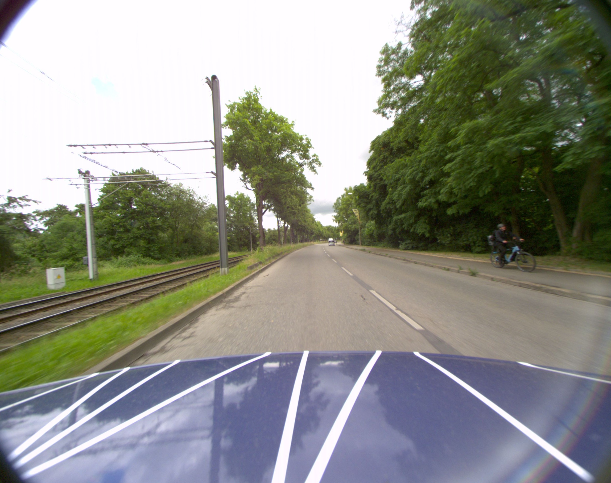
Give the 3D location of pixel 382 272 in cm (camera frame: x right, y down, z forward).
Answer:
(393, 149, 1107)

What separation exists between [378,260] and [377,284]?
9.84 meters

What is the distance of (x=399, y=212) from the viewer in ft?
70.9

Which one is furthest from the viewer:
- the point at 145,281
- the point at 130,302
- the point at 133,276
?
the point at 133,276

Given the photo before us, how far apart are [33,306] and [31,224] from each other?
340 inches

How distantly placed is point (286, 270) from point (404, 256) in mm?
10997

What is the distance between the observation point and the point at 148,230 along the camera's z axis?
2502cm

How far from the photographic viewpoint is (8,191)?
13.4 meters

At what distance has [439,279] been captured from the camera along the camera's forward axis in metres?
8.86

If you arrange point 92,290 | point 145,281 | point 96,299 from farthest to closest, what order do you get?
point 145,281, point 92,290, point 96,299

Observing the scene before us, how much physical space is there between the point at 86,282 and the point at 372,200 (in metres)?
26.3

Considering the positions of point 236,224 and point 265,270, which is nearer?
point 265,270

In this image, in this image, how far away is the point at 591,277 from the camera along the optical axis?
261 inches

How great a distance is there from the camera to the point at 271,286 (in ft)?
26.9

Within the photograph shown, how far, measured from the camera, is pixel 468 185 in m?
9.34

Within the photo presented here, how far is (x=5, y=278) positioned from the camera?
14073 millimetres

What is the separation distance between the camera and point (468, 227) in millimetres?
14856

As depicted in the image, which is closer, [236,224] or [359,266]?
[359,266]

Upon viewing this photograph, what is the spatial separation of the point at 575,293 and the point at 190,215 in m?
33.9

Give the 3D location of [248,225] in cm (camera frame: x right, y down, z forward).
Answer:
(-1546, -491, 5706)

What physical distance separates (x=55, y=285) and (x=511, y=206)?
81.9 feet

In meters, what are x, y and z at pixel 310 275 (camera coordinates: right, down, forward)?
(0.19, 1.57, 10.64)

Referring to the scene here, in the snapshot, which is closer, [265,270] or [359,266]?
[265,270]
